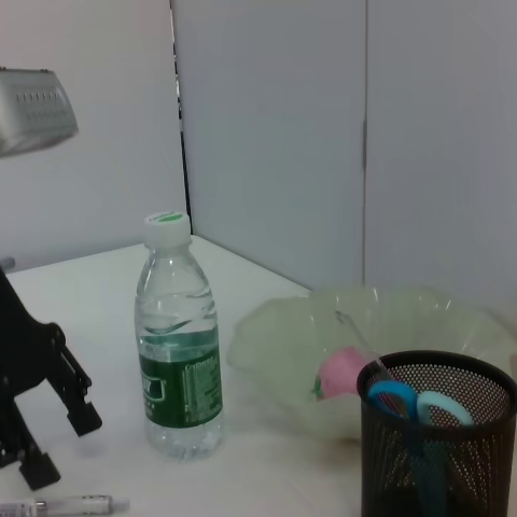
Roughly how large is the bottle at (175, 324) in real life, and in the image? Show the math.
Real span ≈ 18.1 cm
Endpoints: (165, 212), (188, 458)
Apparent span = √((188 - 165)² + (458 - 212)²) = 247 px
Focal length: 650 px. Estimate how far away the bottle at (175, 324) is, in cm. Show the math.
Distance from the camera = focal length · real span / apparent span = 650 · 18.1 / 247 = 47.6 cm
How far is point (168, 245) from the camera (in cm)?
43.6
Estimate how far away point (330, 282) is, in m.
0.72
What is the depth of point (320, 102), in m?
0.67
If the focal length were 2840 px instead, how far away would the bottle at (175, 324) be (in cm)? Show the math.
Distance from the camera = focal length · real span / apparent span = 2840 · 18.1 / 247 = 208.1 cm
